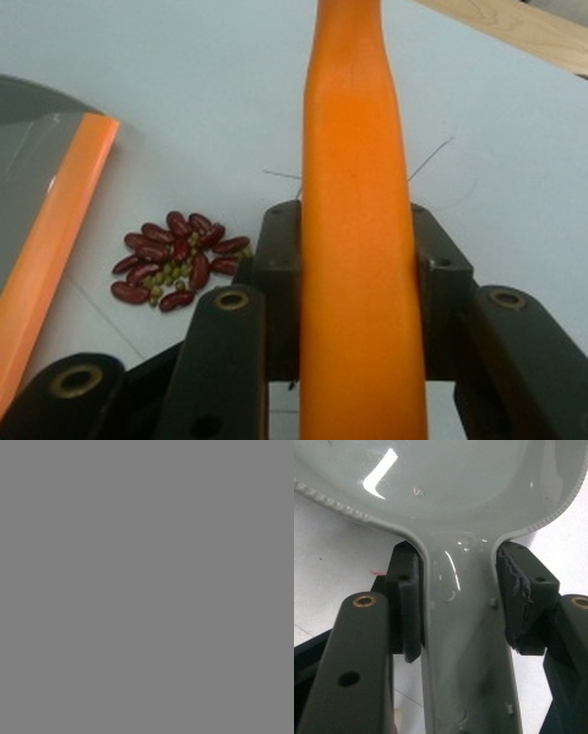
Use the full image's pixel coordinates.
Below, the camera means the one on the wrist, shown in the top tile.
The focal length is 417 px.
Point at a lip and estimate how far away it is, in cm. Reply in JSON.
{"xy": [37, 269], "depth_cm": 17.1}
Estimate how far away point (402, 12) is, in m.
0.307
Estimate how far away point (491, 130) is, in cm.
24.3
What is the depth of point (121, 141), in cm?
22.9
